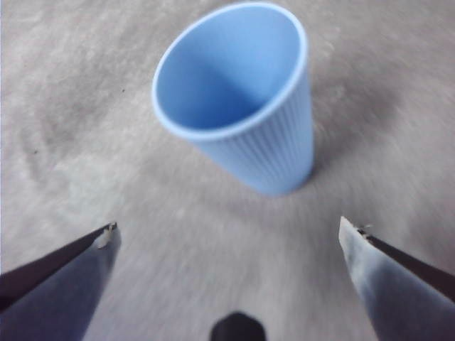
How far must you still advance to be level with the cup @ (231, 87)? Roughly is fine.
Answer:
around 11 centimeters
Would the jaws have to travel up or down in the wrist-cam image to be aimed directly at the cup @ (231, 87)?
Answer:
up
